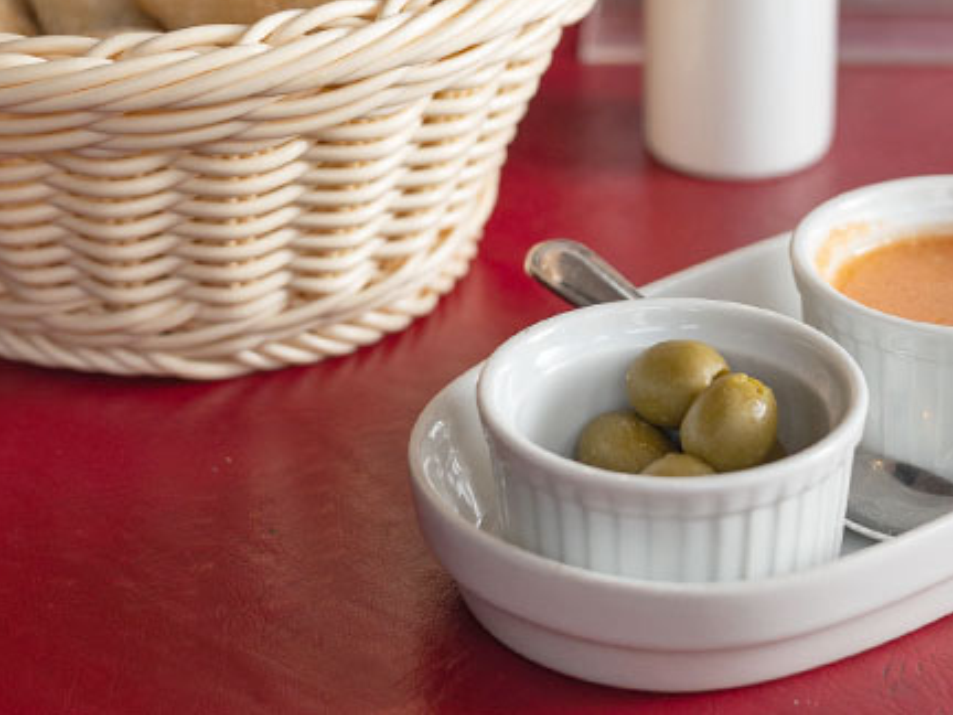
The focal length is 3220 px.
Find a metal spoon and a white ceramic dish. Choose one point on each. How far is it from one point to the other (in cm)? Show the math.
Metal spoon: pixel (872, 477), depth ≈ 57.8 cm
White ceramic dish: pixel (868, 572), depth ≈ 54.2 cm
Difference across the image ≈ 1.3 cm
Depth difference = 57.8 - 54.2 = 3.6 cm
Distance = √(difference across the image² + depth difference²) = √(1.3² + 3.6²) = 3.8 cm
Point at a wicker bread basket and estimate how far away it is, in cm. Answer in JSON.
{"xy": [175, 122], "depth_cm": 58.1}
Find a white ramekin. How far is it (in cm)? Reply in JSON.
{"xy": [656, 506], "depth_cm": 52.9}
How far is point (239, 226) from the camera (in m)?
0.611
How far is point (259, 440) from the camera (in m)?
0.625
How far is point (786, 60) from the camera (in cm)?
71.3
